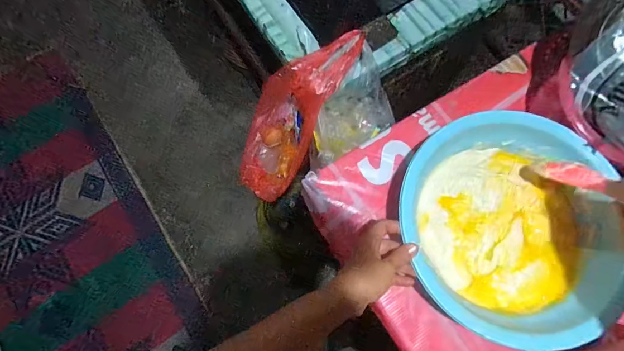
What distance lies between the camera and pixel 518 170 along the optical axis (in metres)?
0.481

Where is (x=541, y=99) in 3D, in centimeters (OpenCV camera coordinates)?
(37.9, -12.6, 54.6)

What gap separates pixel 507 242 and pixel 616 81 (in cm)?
24.3

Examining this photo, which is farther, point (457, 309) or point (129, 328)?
point (129, 328)

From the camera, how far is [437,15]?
601 millimetres

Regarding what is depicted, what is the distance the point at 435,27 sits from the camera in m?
0.597

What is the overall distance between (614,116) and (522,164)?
0.381 ft

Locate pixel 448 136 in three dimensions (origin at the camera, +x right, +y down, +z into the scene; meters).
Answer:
(0.182, -0.052, 0.442)

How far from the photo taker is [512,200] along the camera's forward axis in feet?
1.528

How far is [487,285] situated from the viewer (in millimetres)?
438

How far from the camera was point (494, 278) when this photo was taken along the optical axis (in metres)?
0.441

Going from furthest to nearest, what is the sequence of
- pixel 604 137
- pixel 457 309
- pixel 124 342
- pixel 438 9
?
1. pixel 438 9
2. pixel 124 342
3. pixel 604 137
4. pixel 457 309

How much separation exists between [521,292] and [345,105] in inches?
15.47

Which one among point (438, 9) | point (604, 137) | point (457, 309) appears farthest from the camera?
point (438, 9)

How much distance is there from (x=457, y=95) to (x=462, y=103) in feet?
0.052

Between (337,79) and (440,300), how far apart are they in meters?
0.367

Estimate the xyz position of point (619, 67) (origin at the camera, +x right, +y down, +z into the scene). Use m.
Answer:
(0.388, -0.135, 0.416)

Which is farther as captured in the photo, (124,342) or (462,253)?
(124,342)

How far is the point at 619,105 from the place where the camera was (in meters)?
0.416

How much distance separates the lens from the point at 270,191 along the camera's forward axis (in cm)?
67.3

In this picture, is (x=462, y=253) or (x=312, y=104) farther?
(x=312, y=104)

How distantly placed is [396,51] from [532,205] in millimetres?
328

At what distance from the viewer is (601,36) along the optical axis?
433 mm
